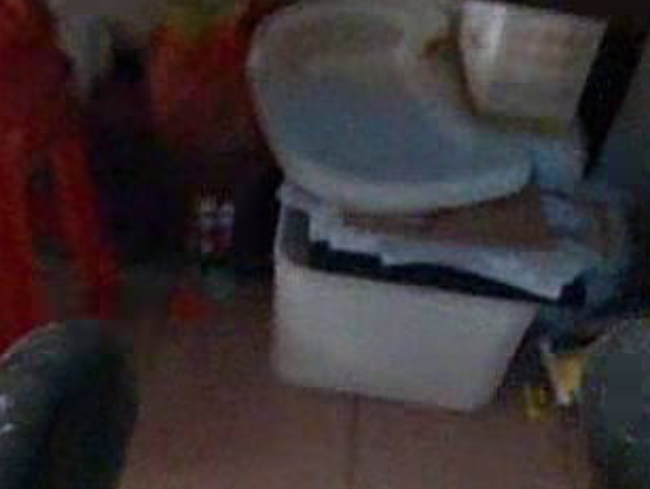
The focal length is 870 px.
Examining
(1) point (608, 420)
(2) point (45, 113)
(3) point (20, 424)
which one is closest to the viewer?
(3) point (20, 424)

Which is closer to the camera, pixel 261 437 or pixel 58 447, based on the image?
pixel 58 447

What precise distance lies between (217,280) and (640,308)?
540 millimetres

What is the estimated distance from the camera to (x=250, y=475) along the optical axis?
926mm

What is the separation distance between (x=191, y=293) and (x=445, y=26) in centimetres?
48.2

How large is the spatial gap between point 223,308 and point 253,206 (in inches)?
5.38

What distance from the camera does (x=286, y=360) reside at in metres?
1.01

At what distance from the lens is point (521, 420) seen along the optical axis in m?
1.05

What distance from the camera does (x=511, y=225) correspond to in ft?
3.09

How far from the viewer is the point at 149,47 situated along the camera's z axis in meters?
1.05

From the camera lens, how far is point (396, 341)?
3.145 ft

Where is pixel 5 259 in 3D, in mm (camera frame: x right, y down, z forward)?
(-273, 13, 729)

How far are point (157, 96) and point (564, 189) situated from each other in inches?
19.35

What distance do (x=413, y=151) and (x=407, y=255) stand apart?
139 mm

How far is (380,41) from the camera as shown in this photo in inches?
44.29

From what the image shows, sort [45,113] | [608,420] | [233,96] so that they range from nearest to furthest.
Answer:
[608,420]
[45,113]
[233,96]

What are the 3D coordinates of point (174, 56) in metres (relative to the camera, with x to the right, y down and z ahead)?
(-0.178, -0.220, 1.032)

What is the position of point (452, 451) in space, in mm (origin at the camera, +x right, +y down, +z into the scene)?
(148, 243, 992)

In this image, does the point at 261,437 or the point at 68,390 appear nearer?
the point at 68,390

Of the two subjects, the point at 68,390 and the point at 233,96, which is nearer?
the point at 68,390

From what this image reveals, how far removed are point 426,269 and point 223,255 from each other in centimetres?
34.7

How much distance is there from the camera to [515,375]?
3.599 feet

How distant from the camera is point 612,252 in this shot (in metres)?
0.97
